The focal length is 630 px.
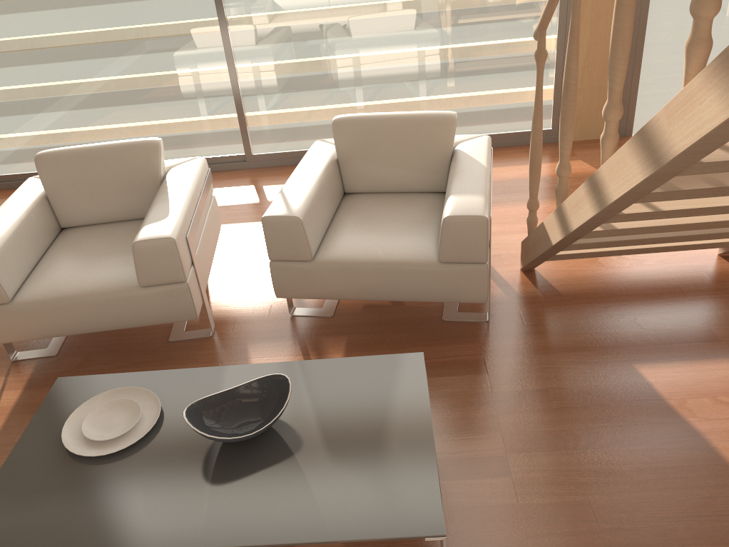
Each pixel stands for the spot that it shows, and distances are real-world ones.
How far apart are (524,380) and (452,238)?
0.60 meters

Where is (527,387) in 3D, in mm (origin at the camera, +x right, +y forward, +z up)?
(607, 2355, -424)

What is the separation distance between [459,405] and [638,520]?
692mm

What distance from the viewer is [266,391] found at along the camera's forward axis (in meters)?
1.93

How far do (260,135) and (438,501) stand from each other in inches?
131

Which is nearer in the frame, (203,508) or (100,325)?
(203,508)

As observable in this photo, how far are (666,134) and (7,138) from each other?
447 centimetres

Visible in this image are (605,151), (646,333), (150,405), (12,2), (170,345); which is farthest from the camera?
(12,2)

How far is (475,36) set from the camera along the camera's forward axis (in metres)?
4.05

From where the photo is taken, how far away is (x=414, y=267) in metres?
2.48

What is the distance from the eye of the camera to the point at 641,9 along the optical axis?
396cm

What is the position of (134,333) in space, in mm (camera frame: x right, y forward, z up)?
(-1052, 2893, -272)

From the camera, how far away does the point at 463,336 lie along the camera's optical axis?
2.65m

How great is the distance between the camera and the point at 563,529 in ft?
6.02

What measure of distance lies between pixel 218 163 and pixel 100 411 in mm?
2825

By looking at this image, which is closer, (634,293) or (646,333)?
(646,333)

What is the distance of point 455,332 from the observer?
2.68 meters

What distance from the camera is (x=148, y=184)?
2.93 metres

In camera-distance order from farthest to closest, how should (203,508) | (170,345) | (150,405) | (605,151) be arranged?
(170,345), (150,405), (605,151), (203,508)

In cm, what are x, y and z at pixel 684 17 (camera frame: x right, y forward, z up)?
(202, 400, 162)

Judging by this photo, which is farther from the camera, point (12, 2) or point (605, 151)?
point (12, 2)

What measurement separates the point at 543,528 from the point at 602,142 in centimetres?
112

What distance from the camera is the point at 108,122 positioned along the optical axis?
14.4 feet
